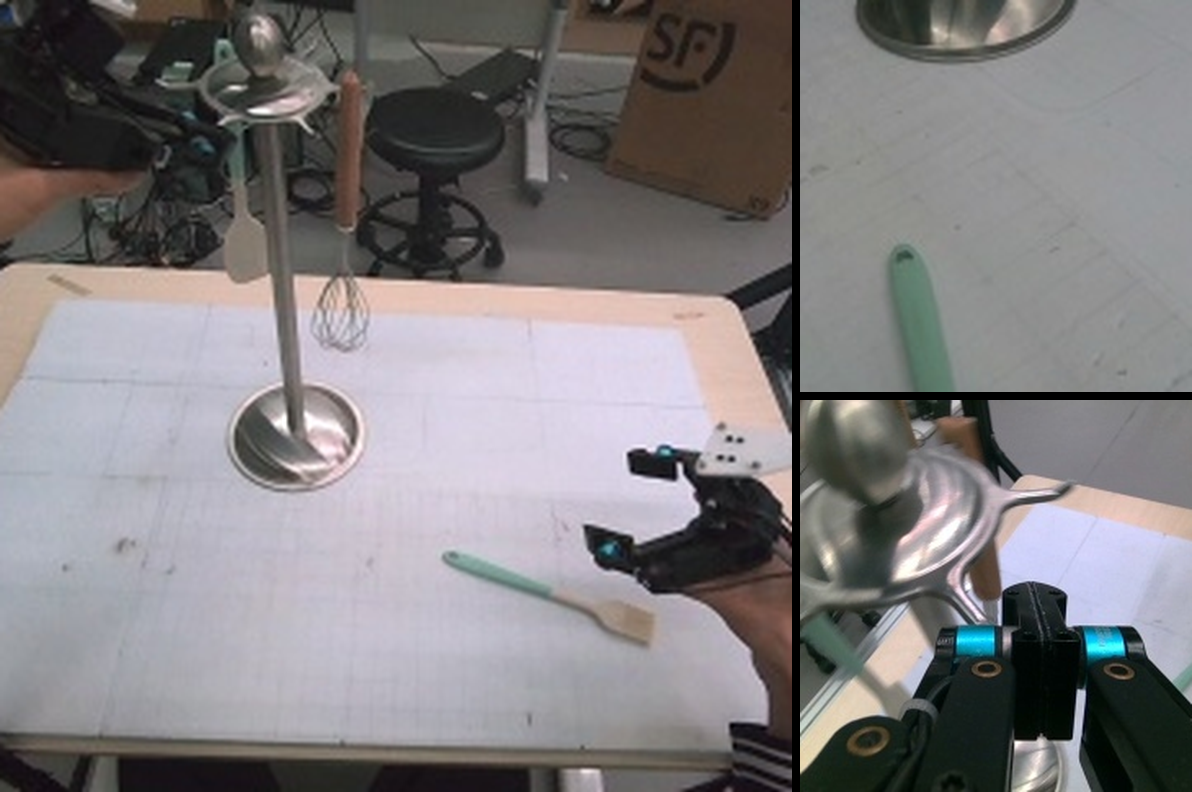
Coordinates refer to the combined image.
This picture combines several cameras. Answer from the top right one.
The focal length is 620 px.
Operator: Between the handle at (935, 373) and pixel (1003, 29), what's closest to the camera?
Robot: the handle at (935, 373)
Operator: How far back from the lens is pixel (1182, 180)? (in millimeters)
Robot: 291 mm
Operator: Of pixel (954, 9) and pixel (1187, 177), which is a longer way from the camera?
Robot: pixel (954, 9)
Operator: Checking: how far is the handle at (935, 373) from pixel (1148, 151)? (in millimeters)
Robot: 149 mm
Operator: Pick the farther one: pixel (1148, 151) or pixel (858, 32).
Robot: pixel (858, 32)
Operator: Need depth of pixel (1042, 206) from the camera. (in millimeters)
Robot: 285 mm
Operator: If I drew a straight line from pixel (1182, 180) to pixel (1003, 29), how long would it be? (in millimeters)
Robot: 149 mm
